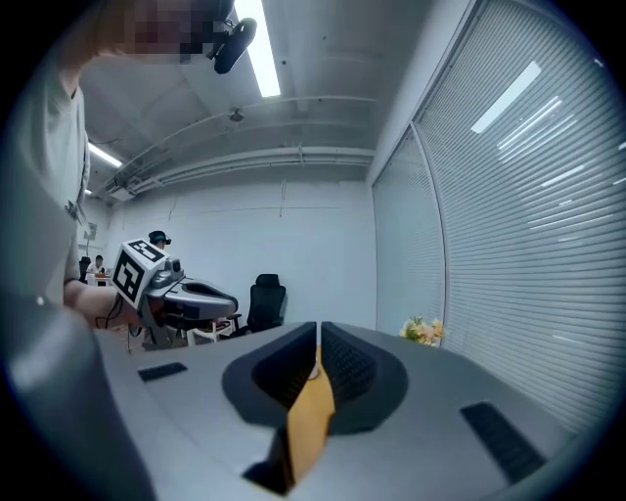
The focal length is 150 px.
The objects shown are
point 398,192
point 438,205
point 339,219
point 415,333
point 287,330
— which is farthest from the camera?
point 339,219

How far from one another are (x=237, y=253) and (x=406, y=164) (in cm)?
242.4

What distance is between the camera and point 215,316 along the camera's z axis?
179 millimetres

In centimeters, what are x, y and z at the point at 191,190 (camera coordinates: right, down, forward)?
(-261.1, -121.6, 230.3)

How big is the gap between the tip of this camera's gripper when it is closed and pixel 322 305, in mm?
1998

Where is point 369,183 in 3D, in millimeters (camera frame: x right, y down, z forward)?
(740, -998, 2030)

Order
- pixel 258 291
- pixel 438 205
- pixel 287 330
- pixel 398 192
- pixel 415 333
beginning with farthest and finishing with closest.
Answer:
1. pixel 258 291
2. pixel 398 192
3. pixel 438 205
4. pixel 415 333
5. pixel 287 330

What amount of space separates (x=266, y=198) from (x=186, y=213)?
5.663 ft

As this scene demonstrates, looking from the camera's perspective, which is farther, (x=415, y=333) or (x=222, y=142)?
(x=222, y=142)

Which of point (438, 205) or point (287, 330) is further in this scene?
point (438, 205)

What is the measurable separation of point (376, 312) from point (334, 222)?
54.51 inches

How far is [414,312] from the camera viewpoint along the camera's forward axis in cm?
97.7

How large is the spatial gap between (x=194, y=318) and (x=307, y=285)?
190.2cm

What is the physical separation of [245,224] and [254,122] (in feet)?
5.30

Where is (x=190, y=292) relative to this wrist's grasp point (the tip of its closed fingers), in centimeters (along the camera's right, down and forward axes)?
(-18.6, 1.0, 6.7)

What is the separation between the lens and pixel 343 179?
2256mm

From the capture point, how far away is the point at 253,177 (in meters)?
2.29

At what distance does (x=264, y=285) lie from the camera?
6.464ft

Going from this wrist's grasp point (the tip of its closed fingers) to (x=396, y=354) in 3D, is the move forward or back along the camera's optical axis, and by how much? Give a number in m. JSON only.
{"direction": "back", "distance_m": 0.048}

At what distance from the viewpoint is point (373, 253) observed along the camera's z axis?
1.98 metres

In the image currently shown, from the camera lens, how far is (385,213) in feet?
5.13

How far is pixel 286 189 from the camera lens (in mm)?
2251

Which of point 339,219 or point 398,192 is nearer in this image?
point 398,192

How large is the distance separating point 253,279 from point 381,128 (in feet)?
8.64

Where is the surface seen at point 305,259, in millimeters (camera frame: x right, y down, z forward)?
(-199, 138, 2071)

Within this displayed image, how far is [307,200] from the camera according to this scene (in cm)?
221.4

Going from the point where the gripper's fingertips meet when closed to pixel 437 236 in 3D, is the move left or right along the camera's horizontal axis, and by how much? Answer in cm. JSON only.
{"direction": "right", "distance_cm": 75.2}
